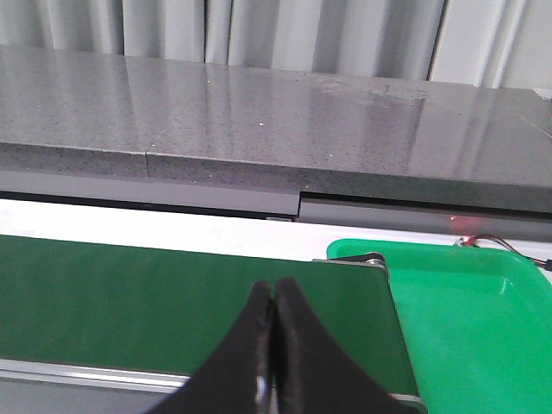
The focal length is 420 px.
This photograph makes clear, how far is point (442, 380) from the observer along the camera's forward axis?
40.3 cm

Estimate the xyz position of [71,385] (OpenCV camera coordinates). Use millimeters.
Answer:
(-151, 141, 321)

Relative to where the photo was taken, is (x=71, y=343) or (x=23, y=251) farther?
(x=23, y=251)

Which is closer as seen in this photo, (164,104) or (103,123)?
(103,123)

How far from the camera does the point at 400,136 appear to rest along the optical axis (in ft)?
2.41

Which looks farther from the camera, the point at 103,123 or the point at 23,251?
the point at 103,123

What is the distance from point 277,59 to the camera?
1.14 m

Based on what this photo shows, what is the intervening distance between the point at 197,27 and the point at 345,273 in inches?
34.35

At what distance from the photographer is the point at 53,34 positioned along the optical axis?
112.1cm

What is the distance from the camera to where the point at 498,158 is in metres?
0.67

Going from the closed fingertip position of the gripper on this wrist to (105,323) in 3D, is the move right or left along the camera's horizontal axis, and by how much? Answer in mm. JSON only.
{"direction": "left", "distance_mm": 139}

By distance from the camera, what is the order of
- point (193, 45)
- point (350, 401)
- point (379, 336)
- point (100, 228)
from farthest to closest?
point (193, 45), point (100, 228), point (379, 336), point (350, 401)

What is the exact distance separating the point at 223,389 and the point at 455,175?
23.56 inches

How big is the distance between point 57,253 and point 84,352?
0.444 ft

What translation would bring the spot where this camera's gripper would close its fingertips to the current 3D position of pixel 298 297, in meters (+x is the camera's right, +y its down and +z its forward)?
(0.003, -0.009, -0.017)

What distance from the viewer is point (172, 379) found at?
0.31 meters

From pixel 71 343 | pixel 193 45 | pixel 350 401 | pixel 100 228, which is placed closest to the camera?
pixel 350 401

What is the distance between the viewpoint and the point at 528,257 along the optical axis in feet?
1.92

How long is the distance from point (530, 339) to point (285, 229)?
0.32 metres

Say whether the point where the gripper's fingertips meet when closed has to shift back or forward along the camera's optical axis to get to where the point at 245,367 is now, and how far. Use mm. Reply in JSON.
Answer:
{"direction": "back", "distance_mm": 45}

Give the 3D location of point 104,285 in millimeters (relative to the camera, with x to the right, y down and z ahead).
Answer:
(-152, 80, 386)

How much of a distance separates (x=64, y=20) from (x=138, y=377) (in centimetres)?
108.7

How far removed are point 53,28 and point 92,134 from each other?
0.66 metres

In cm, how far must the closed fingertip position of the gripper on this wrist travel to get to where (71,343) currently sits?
27.6

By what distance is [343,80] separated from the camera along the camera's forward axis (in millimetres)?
1063

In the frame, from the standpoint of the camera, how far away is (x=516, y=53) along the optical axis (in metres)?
1.09

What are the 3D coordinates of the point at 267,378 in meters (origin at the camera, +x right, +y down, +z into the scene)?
(-0.001, 0.030, 0.071)
